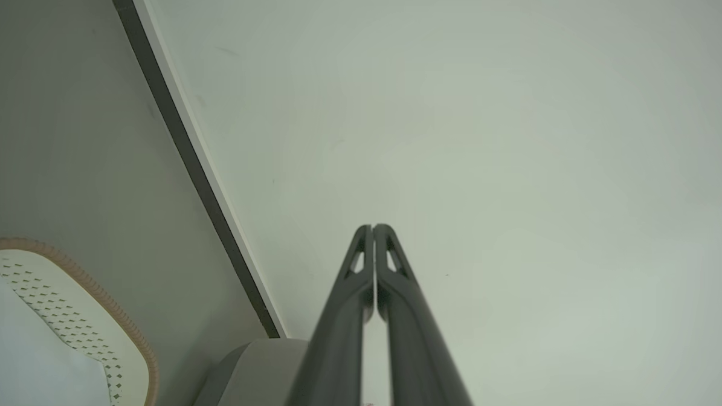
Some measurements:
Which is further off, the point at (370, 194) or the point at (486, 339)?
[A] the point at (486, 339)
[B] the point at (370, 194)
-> [A]
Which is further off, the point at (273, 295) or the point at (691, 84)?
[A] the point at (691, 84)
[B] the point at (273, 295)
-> [B]
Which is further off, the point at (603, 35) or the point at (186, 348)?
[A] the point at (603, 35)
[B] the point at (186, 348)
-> [B]
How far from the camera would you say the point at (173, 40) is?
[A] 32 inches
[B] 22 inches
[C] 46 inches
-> [B]
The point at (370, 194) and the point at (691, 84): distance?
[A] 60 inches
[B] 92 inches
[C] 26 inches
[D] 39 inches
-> [C]
